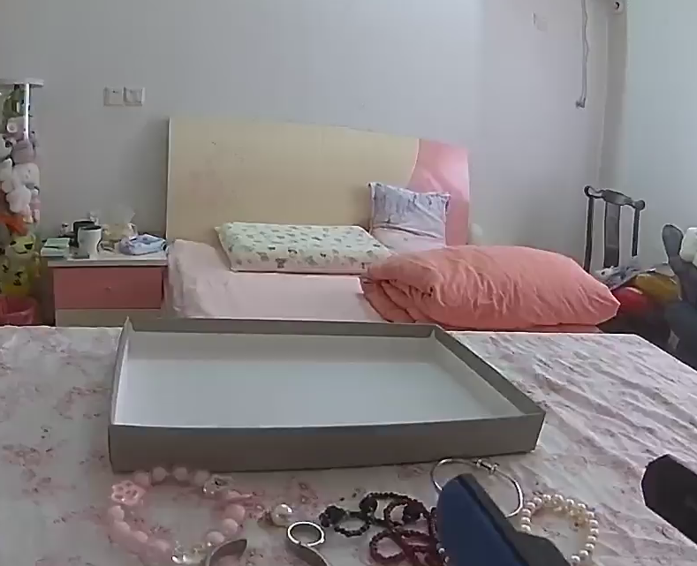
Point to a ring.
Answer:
[306,535]

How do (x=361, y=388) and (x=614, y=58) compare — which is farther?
(x=614, y=58)

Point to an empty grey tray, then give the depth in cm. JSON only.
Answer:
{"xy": [306, 442], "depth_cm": 33.8}

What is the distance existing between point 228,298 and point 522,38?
2326 mm

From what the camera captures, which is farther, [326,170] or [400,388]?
[326,170]

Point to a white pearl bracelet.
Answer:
[567, 522]

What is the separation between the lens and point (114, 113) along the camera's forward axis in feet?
6.924

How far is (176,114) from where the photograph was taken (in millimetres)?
2216

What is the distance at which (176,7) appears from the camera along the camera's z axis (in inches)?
82.52

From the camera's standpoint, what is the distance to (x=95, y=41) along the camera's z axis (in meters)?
2.000

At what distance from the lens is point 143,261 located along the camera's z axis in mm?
1975

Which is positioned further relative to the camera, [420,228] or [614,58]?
[614,58]

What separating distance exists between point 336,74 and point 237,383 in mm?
2262

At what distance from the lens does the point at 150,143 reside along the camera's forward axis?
2203 mm

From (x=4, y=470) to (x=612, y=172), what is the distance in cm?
353.9

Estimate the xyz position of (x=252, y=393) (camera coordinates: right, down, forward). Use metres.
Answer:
(-0.079, 0.092, 0.440)

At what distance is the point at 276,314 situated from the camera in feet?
5.222

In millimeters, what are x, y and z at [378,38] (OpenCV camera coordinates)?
(199, -1191, 2482)

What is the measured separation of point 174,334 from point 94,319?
5.490ft

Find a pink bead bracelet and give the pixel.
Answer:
(168, 522)

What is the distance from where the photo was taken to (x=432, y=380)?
0.524m
